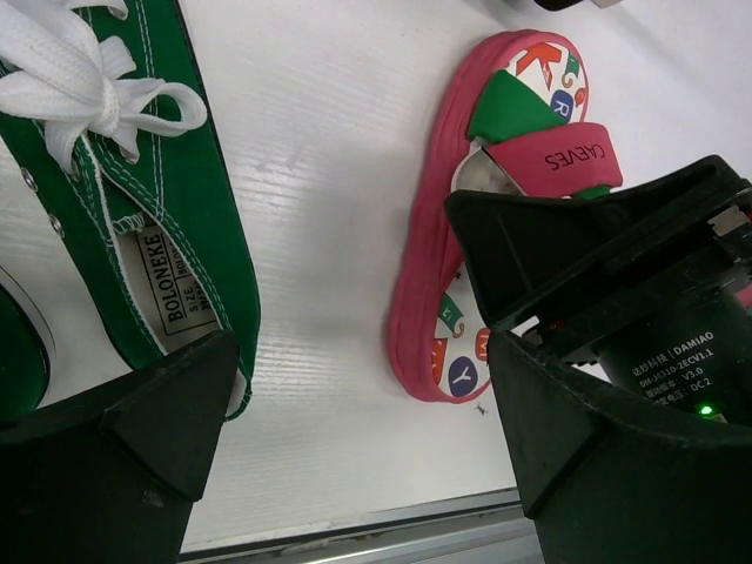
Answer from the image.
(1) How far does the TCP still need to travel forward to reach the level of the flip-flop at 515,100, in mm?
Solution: 169 millimetres
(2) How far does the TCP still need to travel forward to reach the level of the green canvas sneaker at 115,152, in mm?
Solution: 48 millimetres
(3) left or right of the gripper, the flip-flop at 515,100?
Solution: right
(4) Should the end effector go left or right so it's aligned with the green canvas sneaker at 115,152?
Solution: left
